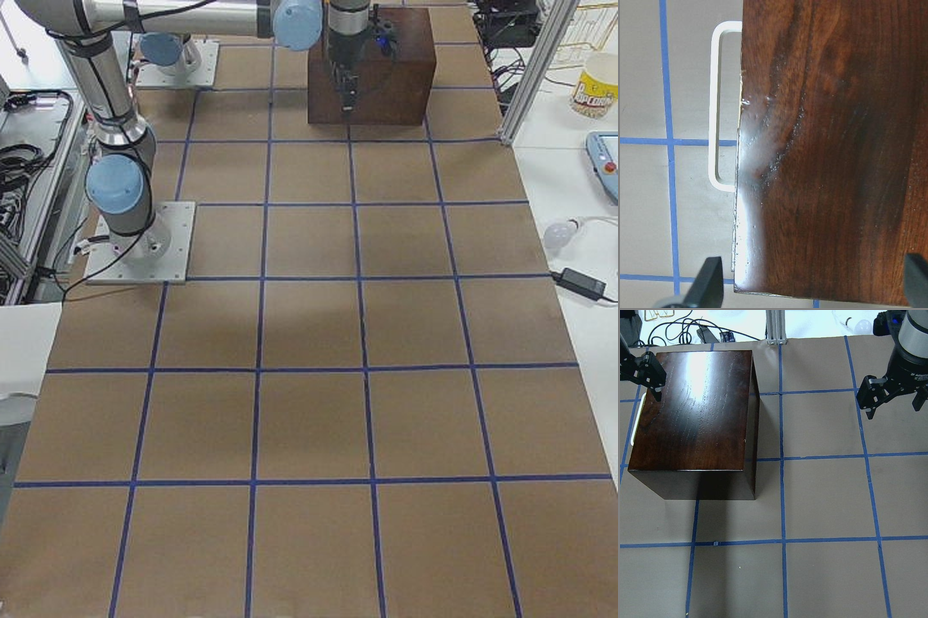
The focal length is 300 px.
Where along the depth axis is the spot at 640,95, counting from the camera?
Roughly 46.3 cm.
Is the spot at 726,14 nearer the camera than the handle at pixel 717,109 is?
No.
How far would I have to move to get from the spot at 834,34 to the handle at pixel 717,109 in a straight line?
Around 13.5 cm.
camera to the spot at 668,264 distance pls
Looks like 50.9 cm.
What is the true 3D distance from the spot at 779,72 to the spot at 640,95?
The distance is about 30.6 cm.
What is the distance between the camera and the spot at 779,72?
Roughly 23.8 cm.
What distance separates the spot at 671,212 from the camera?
49.2 cm, roughly.
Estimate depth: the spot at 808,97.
24.0 cm, roughly.
